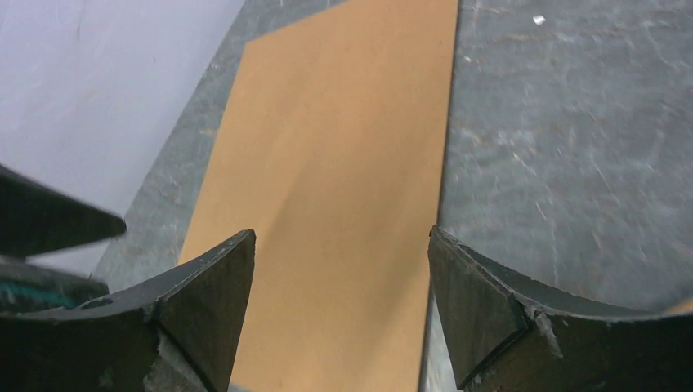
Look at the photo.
camera to point <548, 303> distance pls
Report lengths in m. Round it. Tell me briefly.
Answer:
Estimated at 0.07 m.
Tell me how far into the scene point <527, 229> sits, measured from the camera. Report lengths in m. Round it. Tell me briefly.
Answer:
Depth: 0.22 m.
Is the camera more than 0.079 m away from point <689, 129>? True or false?
Answer:
True
